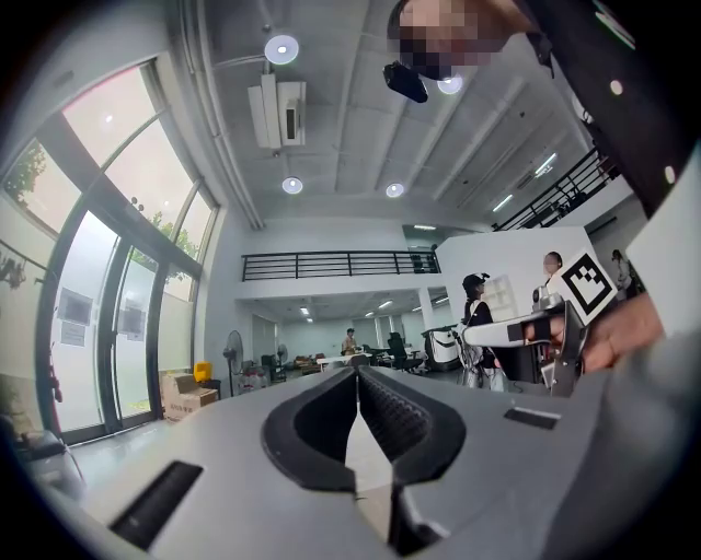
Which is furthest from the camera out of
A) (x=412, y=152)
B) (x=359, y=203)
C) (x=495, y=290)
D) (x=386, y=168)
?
(x=359, y=203)

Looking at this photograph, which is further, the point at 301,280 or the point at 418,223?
the point at 418,223

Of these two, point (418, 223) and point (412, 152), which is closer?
point (412, 152)

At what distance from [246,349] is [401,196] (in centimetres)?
696.3

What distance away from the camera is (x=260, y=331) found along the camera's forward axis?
526.9 cm

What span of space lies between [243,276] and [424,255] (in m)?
5.651

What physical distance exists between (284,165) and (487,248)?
5.438 meters

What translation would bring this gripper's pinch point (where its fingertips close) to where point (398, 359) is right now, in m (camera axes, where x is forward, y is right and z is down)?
(3.162, 1.001, 1.586)

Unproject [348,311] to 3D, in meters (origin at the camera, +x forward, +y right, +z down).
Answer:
(6.200, -0.082, 1.076)

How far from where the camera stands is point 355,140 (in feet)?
11.476

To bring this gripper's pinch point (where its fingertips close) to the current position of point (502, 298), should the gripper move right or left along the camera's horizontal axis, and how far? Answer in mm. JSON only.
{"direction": "right", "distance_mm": 3005}

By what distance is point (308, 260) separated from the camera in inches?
173.41

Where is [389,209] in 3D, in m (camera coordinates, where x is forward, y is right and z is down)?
(5.233, 1.302, -2.509)

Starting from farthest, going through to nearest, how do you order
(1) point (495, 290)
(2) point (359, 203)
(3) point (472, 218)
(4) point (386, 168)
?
(3) point (472, 218) > (2) point (359, 203) > (4) point (386, 168) > (1) point (495, 290)

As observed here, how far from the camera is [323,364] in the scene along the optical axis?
123.31 inches

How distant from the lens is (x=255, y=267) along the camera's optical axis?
13.473 ft

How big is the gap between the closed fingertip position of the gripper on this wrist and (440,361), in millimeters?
4009

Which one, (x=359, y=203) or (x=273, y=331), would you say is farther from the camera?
(x=273, y=331)

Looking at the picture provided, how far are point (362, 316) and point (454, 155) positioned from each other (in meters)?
6.691

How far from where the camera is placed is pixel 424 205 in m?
5.536

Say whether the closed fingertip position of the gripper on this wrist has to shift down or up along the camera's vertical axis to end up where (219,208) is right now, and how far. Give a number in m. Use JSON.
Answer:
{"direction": "up", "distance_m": 1.877}

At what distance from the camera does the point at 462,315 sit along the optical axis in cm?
374.8

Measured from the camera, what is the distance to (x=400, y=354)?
331.9 centimetres

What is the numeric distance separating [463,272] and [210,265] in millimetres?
5807

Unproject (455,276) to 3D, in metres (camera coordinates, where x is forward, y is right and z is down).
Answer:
(4.061, 2.843, -0.190)

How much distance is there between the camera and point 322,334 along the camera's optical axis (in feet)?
21.601

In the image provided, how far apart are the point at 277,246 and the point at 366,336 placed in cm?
458.9
